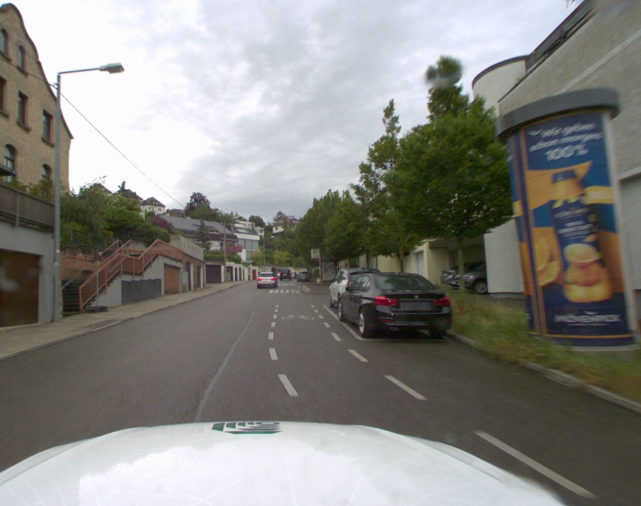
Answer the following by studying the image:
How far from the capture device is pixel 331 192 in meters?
40.9

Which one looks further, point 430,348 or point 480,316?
point 480,316

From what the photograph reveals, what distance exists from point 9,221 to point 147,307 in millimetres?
7407

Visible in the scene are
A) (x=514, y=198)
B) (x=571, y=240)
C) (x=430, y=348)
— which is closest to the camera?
(x=571, y=240)

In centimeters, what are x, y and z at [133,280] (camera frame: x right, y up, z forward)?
(-981, -144, 2019)

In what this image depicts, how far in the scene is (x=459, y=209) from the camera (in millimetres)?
11240

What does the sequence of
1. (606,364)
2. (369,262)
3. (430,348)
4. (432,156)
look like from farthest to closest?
1. (369,262)
2. (432,156)
3. (430,348)
4. (606,364)

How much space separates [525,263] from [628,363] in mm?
1946

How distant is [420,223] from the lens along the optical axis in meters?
11.7

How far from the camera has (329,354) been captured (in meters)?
7.41

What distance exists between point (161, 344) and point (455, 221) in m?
7.90

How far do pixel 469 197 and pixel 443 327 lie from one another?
3698 millimetres

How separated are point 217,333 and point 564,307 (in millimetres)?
6627

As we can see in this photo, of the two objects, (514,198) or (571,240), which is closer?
(571,240)

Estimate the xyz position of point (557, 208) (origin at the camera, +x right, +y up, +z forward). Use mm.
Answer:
(3498, 655, 7217)

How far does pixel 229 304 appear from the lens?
19.0m

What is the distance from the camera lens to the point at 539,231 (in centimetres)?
739

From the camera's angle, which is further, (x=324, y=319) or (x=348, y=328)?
(x=324, y=319)

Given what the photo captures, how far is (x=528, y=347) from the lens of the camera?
7091 mm

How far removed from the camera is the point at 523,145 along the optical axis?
7559 mm

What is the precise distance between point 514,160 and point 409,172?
4.35 metres

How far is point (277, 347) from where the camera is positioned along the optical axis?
7921 millimetres

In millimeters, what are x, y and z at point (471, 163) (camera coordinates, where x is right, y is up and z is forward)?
(3628, 2221, 11463)
